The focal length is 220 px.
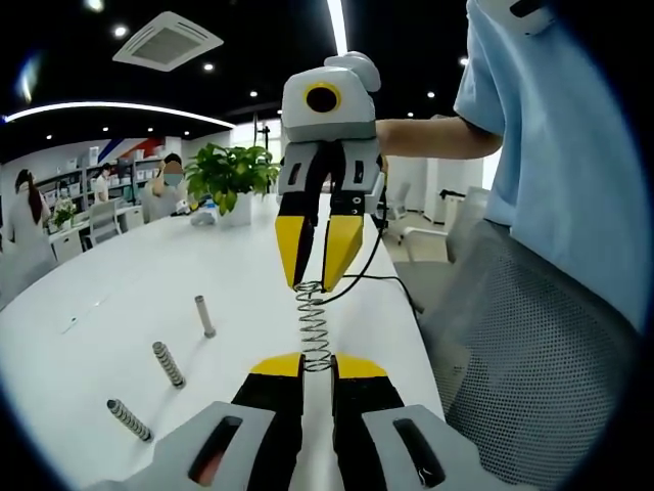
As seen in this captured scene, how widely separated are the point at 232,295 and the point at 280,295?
8.3cm

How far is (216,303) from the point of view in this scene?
31.2 cm

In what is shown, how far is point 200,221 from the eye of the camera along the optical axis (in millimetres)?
827

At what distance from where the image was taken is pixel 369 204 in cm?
14.4

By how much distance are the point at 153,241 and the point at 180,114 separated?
196.67 inches

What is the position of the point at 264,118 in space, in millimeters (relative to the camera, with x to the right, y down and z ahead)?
(-1524, -3637, 4792)

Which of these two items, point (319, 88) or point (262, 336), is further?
point (262, 336)

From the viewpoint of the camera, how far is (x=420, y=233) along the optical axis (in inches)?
45.02

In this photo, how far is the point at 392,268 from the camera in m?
0.442

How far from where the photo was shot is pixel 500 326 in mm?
158

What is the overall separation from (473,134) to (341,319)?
346 millimetres

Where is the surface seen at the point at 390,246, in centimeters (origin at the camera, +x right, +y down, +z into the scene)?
(93.9, -11.6, 281.0)

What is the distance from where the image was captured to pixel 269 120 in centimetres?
483.2

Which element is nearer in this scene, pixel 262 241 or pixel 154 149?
pixel 262 241

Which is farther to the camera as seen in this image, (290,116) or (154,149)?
(154,149)

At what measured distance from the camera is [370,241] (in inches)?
24.05

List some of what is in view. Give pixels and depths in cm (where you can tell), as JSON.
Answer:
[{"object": "spring", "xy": [315, 328]}, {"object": "white table", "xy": [133, 297]}, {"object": "bare pin", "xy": [204, 316], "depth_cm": 22.8}, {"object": "potted plant", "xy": [233, 175], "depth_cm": 65.1}, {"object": "mesh chair", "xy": [510, 399]}]

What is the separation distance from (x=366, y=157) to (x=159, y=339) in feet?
1.065
